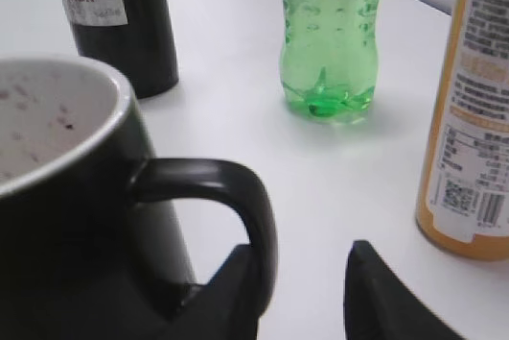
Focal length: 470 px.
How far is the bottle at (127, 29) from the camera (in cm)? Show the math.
True size ≈ 5.7 cm
Endpoints: (75, 38), (170, 22)
Apparent size = √((170 - 75)² + (38 - 22)²) = 96 px
Distance = focal length · true size / apparent size = 470 · 5.7 / 96 = 27.9 cm
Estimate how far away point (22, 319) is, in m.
0.096
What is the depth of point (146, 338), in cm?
12.4
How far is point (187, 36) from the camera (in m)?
0.395
